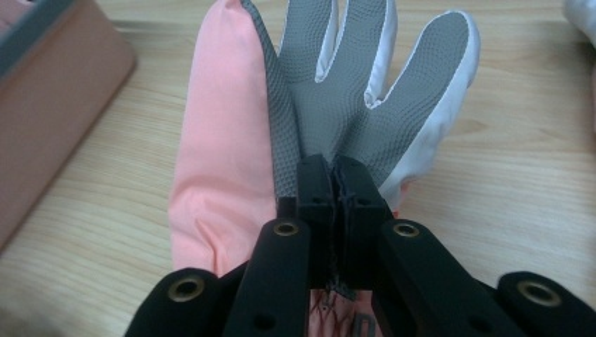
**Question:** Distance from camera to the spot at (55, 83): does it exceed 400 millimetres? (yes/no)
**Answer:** No

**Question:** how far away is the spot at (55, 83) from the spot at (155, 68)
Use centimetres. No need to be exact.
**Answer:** 8 centimetres

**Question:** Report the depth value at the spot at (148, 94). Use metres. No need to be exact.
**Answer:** 0.28 metres

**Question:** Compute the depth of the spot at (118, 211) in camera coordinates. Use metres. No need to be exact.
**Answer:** 0.22 metres

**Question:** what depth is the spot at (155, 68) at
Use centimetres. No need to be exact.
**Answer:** 29 centimetres

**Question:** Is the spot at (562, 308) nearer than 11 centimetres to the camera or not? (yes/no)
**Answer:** Yes

